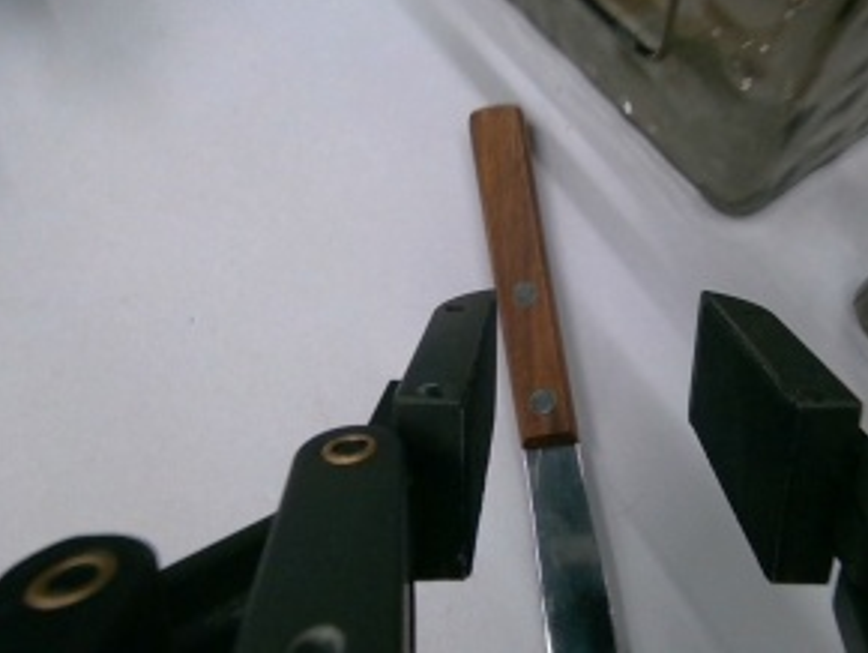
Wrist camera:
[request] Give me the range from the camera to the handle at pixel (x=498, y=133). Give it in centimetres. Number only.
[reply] 18.2
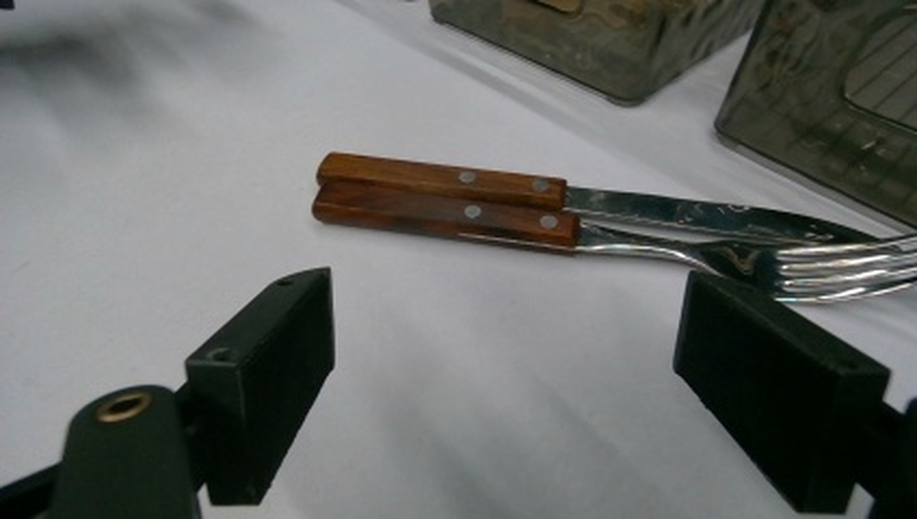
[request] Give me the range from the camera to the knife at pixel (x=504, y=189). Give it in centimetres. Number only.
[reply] 17.0
